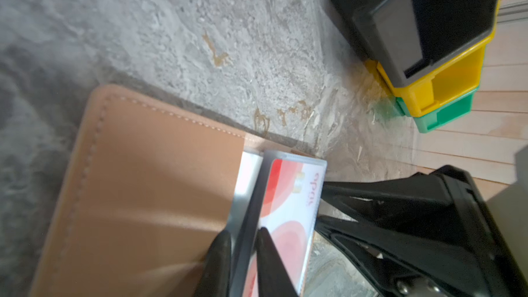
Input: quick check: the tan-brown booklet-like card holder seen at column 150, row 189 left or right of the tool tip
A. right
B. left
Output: B. left
